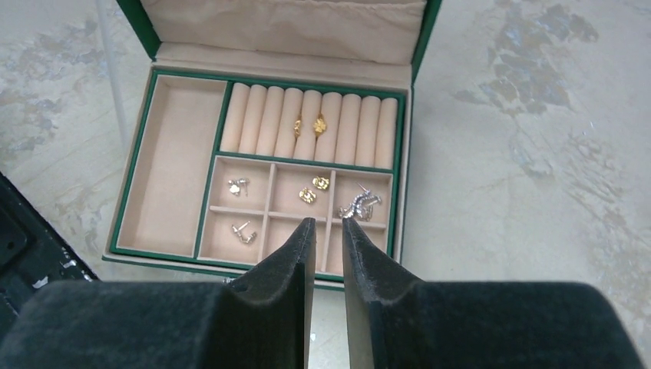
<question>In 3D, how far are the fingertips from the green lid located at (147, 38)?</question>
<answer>0.240 m</answer>
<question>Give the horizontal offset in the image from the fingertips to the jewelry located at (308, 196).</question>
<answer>Left 0.018 m</answer>
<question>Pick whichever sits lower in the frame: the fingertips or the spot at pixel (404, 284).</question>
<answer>The spot at pixel (404, 284)</answer>
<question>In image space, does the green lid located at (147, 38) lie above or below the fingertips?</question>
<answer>Above</answer>
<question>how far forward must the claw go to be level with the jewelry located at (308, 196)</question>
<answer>0.085 m</answer>
